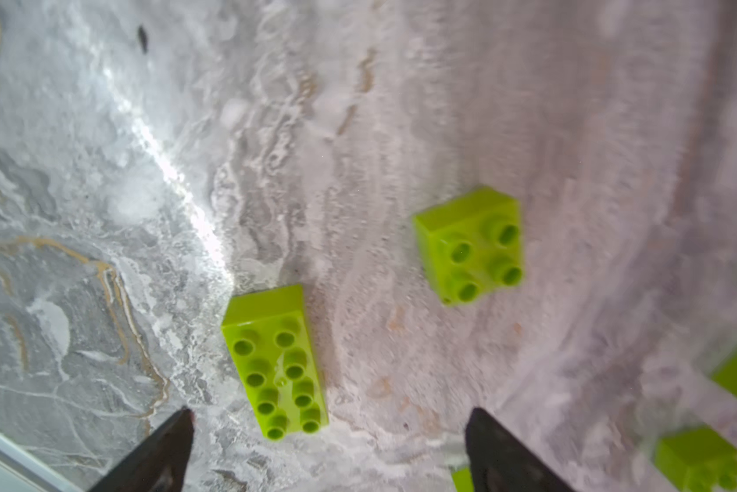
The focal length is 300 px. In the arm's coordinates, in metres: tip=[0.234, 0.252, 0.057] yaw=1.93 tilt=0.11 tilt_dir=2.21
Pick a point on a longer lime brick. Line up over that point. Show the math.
Longer lime brick: pixel (264, 324)
Where the gripper would land: (315, 326)
Offset right in the picture ≈ -0.022 m
Offset up in the picture ≈ 0.017 m
Picture right, in the arm's axes = (cos(yaw), sin(yaw)) = (cos(1.93), sin(1.93)) = (-0.352, 0.936)
Picture up, in the arm's axes = (-sin(yaw), cos(yaw)) = (-0.936, -0.352)
Move = offset right × picture right + offset up × picture up = -0.022 × (-0.352, 0.936) + 0.017 × (-0.936, -0.352) = (-0.008, -0.027) m
New position = tip + move = (0.234, 0.252) + (-0.008, -0.027) = (0.226, 0.225) m
Distance to move = √((-0.008)² + (-0.027)²) = 0.028 m
Lined up to begin with (within 0.02 m)? 0.028 ≥ 0.02, so no
